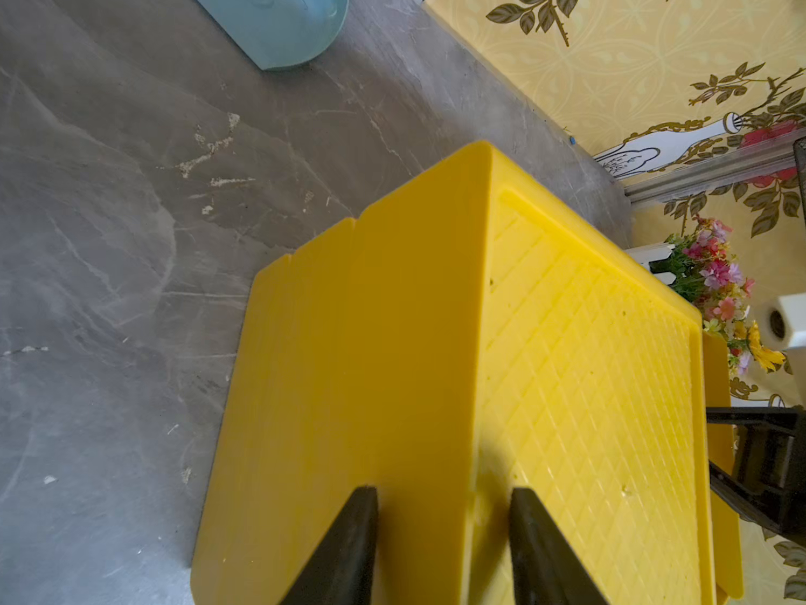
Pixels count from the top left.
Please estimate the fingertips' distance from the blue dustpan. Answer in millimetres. roughly 340mm
